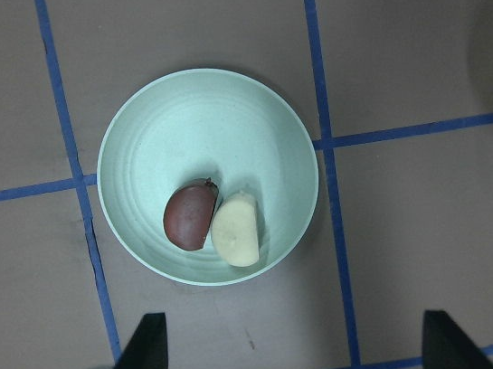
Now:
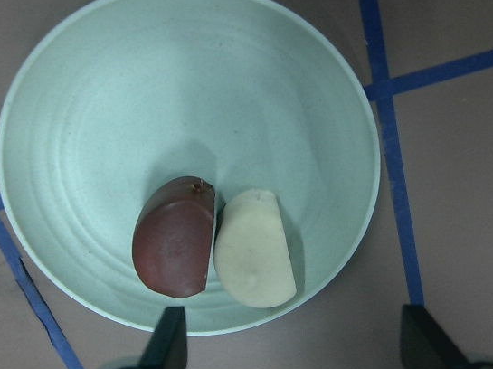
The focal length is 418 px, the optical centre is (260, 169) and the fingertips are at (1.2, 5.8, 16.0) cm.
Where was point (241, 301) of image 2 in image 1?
[223, 259]
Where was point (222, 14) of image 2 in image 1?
[236, 89]
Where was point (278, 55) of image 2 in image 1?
[265, 115]
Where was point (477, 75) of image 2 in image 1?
[386, 142]
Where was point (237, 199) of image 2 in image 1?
[231, 196]
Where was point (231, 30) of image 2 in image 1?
[241, 98]
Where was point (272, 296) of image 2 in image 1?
[243, 258]
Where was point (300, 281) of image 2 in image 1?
[264, 258]
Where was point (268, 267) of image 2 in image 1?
[243, 236]
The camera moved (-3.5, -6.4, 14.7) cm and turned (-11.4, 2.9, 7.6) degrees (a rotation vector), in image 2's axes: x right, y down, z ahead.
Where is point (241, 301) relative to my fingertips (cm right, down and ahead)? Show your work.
In image 1: (223, 259)
Lens distortion: small
With the camera's turn undone = (223, 259) rotated by (11.4, -2.9, -7.6) degrees = (209, 180)
Disparity in y = 180 - 301 = -121 px
Pixels from centre = 180 - 169 = 11 px
Depth = (focal length * move down - pixels from centre * move ahead) / disparity = (418 * (-6.4) - 11 * 14.7) / (-121) = (-2675.2 - 161.7) / (-121) = -2836.9 / (-121) = 23.4 cm
Right of the camera = (x - centre x) * depth / focal length = (241 - 260) * 23.4 / 418 = -1.1 cm
Down from the camera = (y - centre y) * depth / focal length = (301 - 169) * 23.4 / 418 = 7.4 cm
From the fingertips = (right, down, depth) - fingertips = (-1.1, 7.4, 23.4) - (1.2, 5.8, 16.0) = (-2.3, 1.6, 7.4) cm
Between the fingers? no
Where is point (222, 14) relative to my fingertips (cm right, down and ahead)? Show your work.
In image 1: (236, 89)
Lens distortion: small
With the camera's turn undone = (236, 89) rotated by (11.4, -2.9, -7.6) degrees = (196, 3)
Disparity in x = 196 - 222 = -26 px
Pixels from centre = 196 - 260 = -64 px
Depth = (focal length * move right - pixels from centre * move ahead) / disparity = (418 * (-3.5) - (-64) * 14.7) / (-26) = (-1463 - (-940.8)) / (-26) = -522.2 / (-26) = 20.1 cm
Right of the camera = (x - centre x) * depth / focal length = (222 - 260) * 20.1 / 418 = -1.8 cm
Down from the camera = (y - centre y) * depth / focal length = (14 - 169) * 20.1 / 418 = -7.5 cm
From the fingertips = (right, down, depth) - fingertips = (-1.8, -7.5, 20.1) - (1.2, 5.8, 16.0) = (-3.0, -13.3, 4.1) cm
Between the fingers? no
